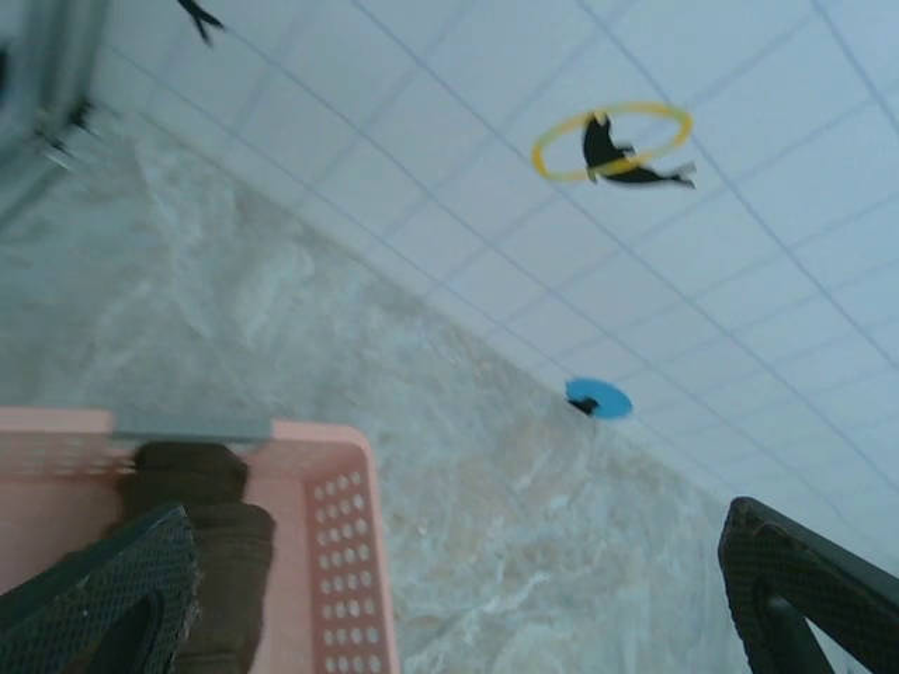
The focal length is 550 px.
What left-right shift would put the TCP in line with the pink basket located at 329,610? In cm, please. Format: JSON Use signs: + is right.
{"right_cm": -7.8}
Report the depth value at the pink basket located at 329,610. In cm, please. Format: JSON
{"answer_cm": 34.8}
